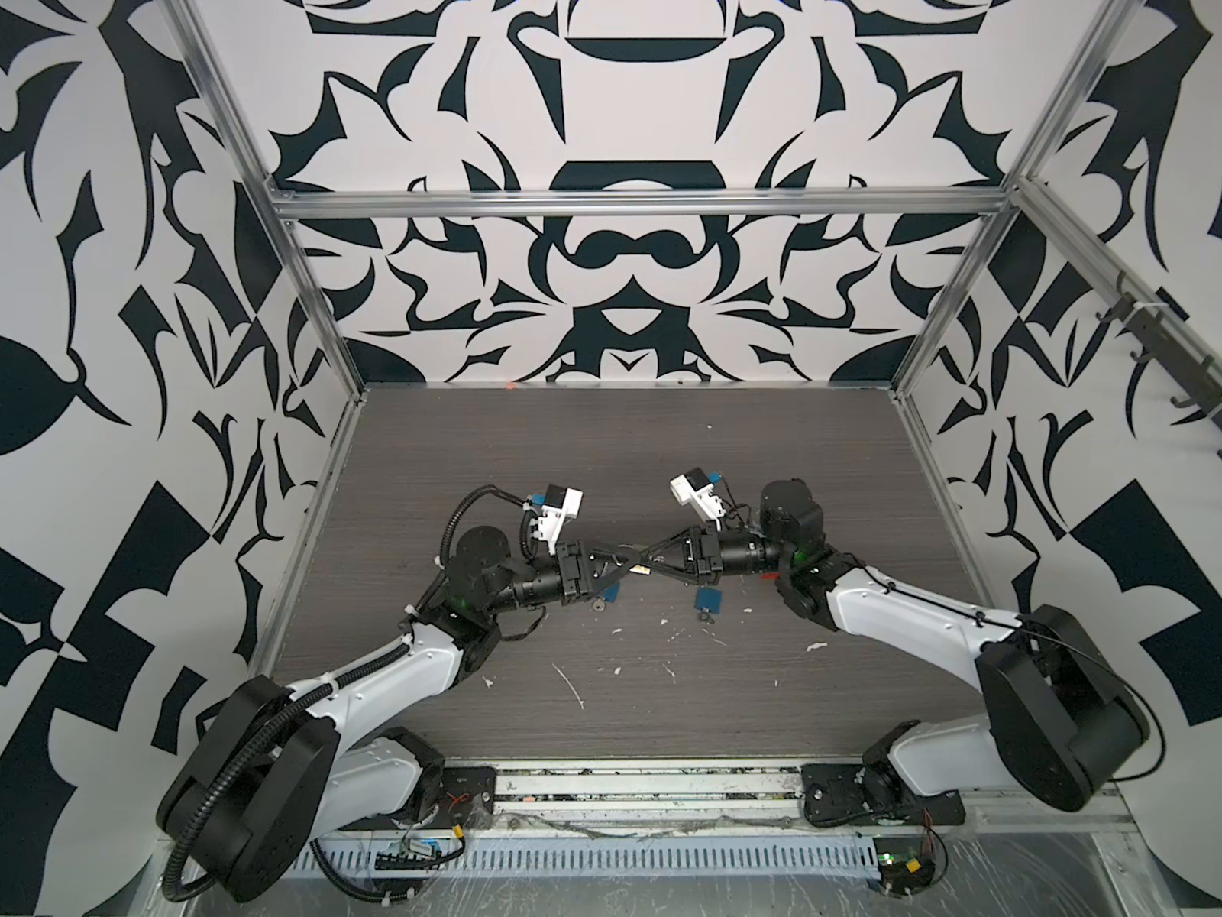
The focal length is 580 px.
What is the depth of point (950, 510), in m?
1.112
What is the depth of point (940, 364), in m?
1.178
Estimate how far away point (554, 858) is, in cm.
71.7
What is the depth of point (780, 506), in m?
0.657
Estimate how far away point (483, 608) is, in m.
0.635
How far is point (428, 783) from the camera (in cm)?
65.2
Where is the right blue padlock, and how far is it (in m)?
(709, 601), 0.941 m
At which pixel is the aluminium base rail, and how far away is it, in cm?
(531, 798), 76.6 cm
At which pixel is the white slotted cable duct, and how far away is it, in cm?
(577, 854), 71.9 cm
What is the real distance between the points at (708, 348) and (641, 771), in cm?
80.4
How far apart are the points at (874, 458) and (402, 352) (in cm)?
98.0
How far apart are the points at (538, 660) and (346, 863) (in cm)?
33.3
